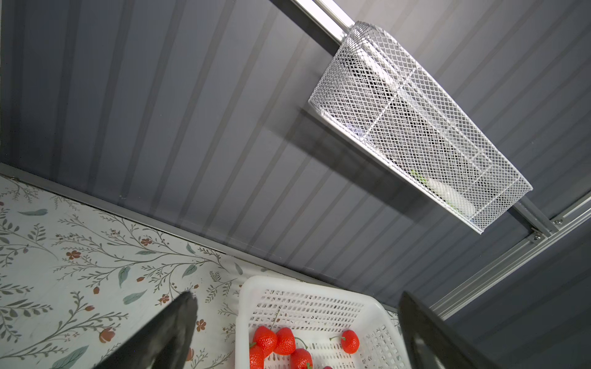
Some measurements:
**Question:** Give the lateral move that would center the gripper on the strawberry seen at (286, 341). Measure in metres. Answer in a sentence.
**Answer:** The left/right displacement of the strawberry seen at (286, 341) relative to the tool tip is 0.015 metres to the left.

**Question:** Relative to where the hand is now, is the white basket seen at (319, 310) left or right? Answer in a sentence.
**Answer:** Aligning the TCP with the white basket seen at (319, 310) requires a shift to the right.

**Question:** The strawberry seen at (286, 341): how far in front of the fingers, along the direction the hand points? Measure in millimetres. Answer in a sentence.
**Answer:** The gripper's remaining advance to be level with the strawberry seen at (286, 341) is 138 millimetres.

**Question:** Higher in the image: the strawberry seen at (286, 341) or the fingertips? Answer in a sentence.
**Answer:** The fingertips are higher in the image.

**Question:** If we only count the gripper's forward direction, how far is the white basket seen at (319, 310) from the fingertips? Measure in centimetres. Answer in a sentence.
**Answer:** The forward offset of the white basket seen at (319, 310) from the gripper's fingertips along the gripper's axis is 19.6 centimetres.

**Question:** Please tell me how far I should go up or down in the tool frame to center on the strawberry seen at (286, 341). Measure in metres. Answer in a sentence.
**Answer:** For the arm to point straight at the strawberry seen at (286, 341), its up/down shift in the tool frame is 0.292 metres down.

